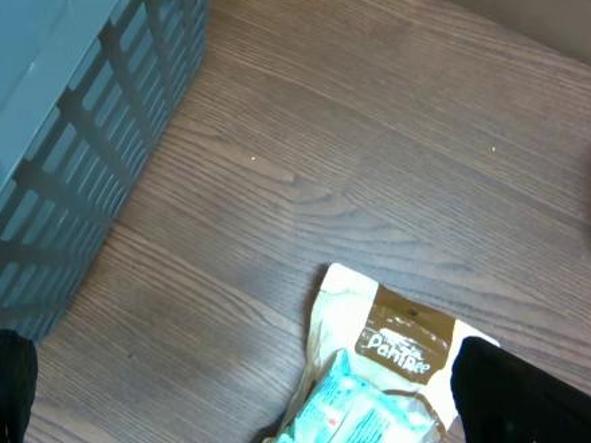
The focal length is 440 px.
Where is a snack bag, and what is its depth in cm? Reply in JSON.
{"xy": [382, 341], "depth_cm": 35.1}
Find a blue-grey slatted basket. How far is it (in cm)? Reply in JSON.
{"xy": [3, 67], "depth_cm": 42.0}
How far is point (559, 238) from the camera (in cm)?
41.4
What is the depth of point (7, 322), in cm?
25.0
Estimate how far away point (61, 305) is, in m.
0.347
